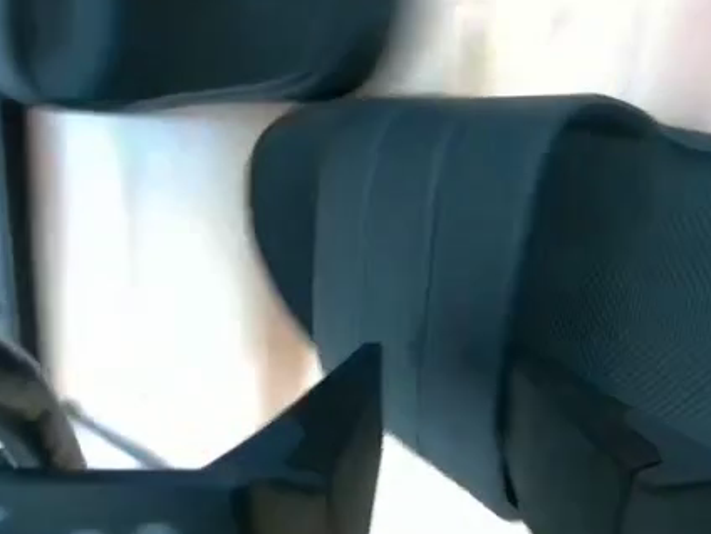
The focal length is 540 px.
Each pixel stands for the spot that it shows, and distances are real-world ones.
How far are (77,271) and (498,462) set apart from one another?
0.893 ft

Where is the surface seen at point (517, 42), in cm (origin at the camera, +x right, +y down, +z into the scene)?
(4.5, -6.2, 14.8)

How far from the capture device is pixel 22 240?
33.9 cm

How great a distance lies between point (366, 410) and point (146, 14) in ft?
0.596

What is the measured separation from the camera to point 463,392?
11.2 centimetres

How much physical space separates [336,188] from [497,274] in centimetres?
5.2

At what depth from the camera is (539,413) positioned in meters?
0.080

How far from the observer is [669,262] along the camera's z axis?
11.3 centimetres

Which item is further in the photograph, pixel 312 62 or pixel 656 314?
pixel 312 62

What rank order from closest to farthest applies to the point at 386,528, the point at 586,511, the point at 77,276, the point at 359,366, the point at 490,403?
1. the point at 586,511
2. the point at 359,366
3. the point at 490,403
4. the point at 386,528
5. the point at 77,276

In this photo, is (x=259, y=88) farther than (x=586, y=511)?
Yes

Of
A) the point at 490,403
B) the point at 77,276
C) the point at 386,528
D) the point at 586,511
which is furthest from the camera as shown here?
the point at 77,276

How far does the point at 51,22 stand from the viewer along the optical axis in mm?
219

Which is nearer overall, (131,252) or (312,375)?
(312,375)

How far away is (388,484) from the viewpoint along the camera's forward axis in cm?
19.9

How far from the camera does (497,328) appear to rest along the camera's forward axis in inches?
4.13

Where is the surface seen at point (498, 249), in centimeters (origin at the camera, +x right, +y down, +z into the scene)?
(2.8, -0.3, 10.4)

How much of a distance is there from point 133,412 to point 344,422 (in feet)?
0.856

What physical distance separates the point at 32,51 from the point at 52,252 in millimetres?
134

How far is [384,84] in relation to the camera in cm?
17.5

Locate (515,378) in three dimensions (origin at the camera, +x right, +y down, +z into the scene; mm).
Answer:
(27, 19, 89)

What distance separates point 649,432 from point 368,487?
4.1 cm

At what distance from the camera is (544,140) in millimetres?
100
